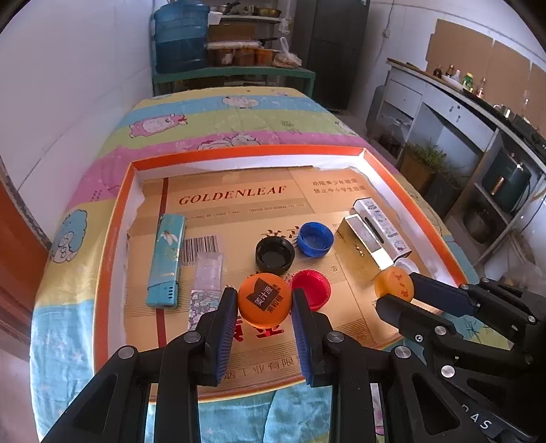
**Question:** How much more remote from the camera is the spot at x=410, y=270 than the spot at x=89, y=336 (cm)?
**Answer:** 6.8 cm

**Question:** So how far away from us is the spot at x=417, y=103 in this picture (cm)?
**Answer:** 101.1 cm

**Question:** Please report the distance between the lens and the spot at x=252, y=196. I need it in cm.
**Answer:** 23.2 cm

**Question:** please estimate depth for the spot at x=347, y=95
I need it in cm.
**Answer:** 204.7 cm

